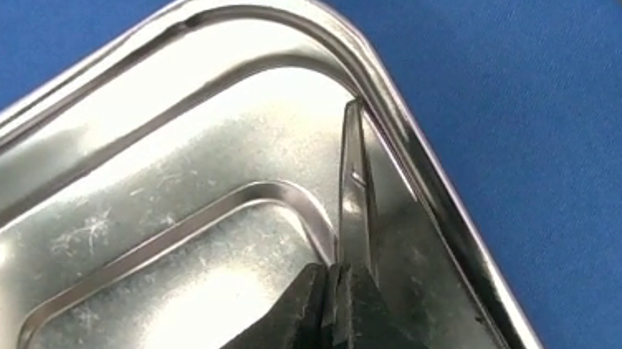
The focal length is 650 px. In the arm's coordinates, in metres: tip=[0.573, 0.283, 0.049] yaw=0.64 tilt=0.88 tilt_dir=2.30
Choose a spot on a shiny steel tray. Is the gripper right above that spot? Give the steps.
Shiny steel tray: pixel (121, 220)
Spot straight below the gripper: (336, 267)
Error right in the image ≈ -0.055 m
Error up in the image ≈ 0.013 m
Image right, in the arm's axes = (cos(yaw), sin(yaw)) = (cos(0.64), sin(0.64)) = (0.802, 0.597)
Image up, in the arm's axes = (-sin(yaw), cos(yaw)) = (-0.597, 0.802)
Move = error right * image right + error up * image up = -0.055 * (0.802, 0.597) + 0.013 * (-0.597, 0.802) = (-0.052, -0.022) m
Goal = tip + move = (0.573, 0.283) + (-0.052, -0.022) = (0.521, 0.261) m
Distance to move = sqrt((-0.052)^2 + (-0.022)^2) = 0.056 m
Lined up (within 0.02 m)? 0.056 >= 0.02, so no
